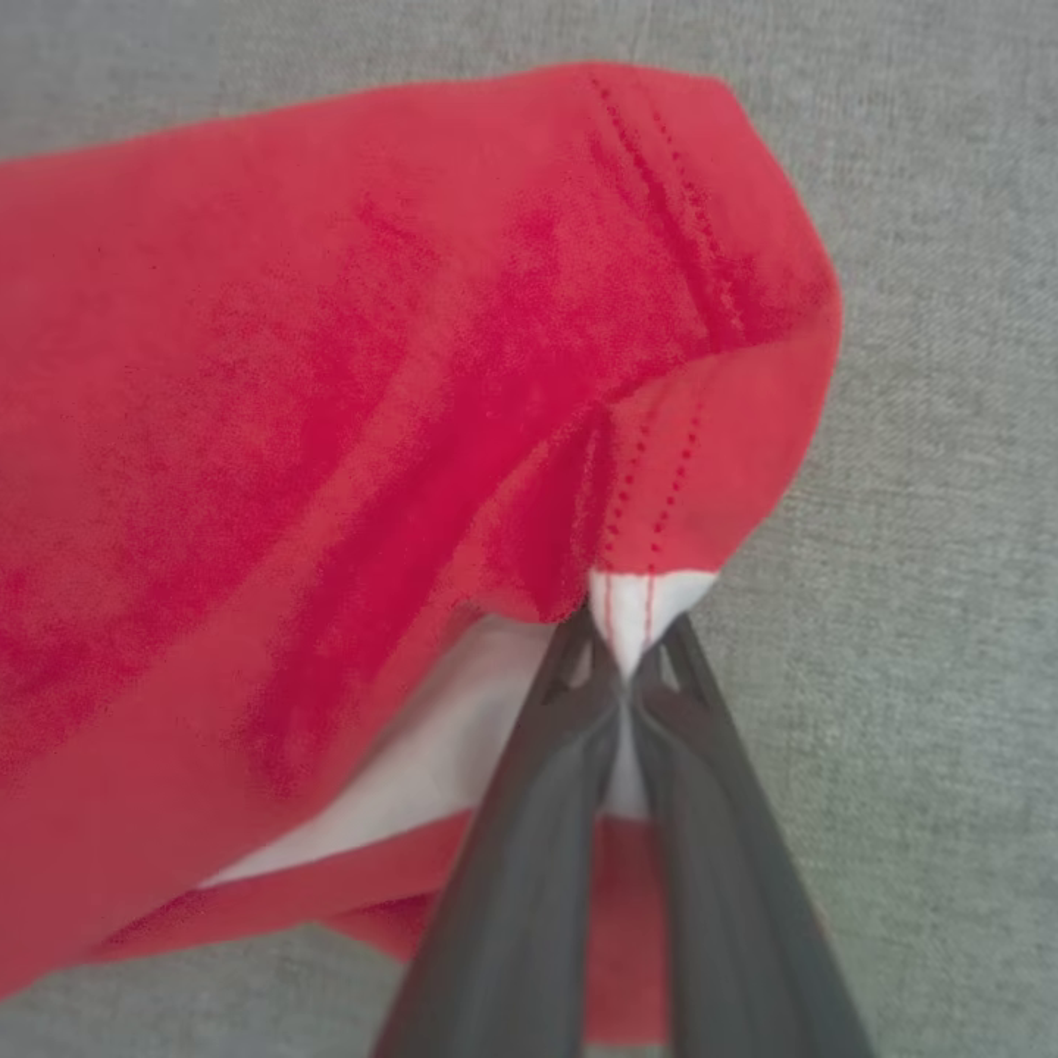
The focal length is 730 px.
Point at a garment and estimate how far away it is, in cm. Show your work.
Location: (174, 423)
Endpoints: (219, 123), (259, 929)
Apparent size = √((259 − 219)² + (929 − 123)²) = 807 px
Actual size ≈ 12.4 cm
Depth = focal length × actual size / apparent size = 730 × 12.4 / 807 = 11.2 cm
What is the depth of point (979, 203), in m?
0.12
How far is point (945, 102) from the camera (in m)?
0.12
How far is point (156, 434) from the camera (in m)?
0.11
